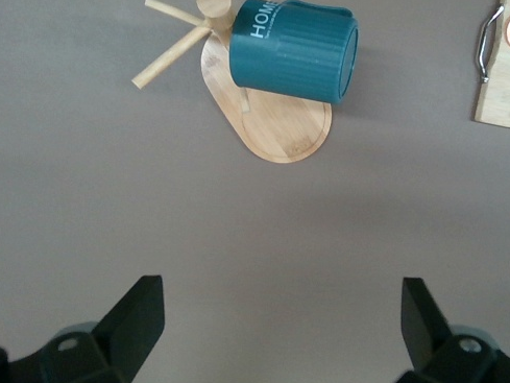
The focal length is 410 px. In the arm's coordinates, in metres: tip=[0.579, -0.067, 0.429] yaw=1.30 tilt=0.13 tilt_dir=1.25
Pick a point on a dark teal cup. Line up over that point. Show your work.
Dark teal cup: pixel (294, 47)
Where the gripper would land: (262, 163)
Gap right in the image: about 0.025 m
Gap up in the image: about 0.128 m
Image right, in the arm's axes = (cos(yaw), sin(yaw)) = (cos(1.30), sin(1.30)) = (0.267, 0.964)
Image up, in the arm's axes = (-sin(yaw), cos(yaw)) = (-0.964, 0.267)
Move = gap right * image right + gap up * image up = 0.025 * (0.267, 0.964) + 0.128 * (-0.964, 0.267) = (-0.117, 0.058) m
Goal = tip + move = (0.579, -0.067) + (-0.117, 0.058) = (0.462, -0.009) m
Distance to move = sqrt((-0.117)^2 + 0.058^2) = 0.131 m
Already lined up (within 0.02 m)? 0.131 >= 0.02, so no
